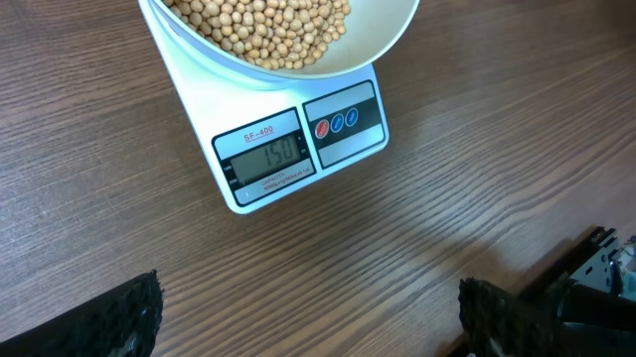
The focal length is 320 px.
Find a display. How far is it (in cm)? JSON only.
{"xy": [259, 163], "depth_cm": 23.9}
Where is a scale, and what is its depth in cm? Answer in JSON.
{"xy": [285, 129], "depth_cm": 24.3}
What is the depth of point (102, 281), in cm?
21.7
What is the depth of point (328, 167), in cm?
26.6
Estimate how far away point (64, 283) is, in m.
0.208
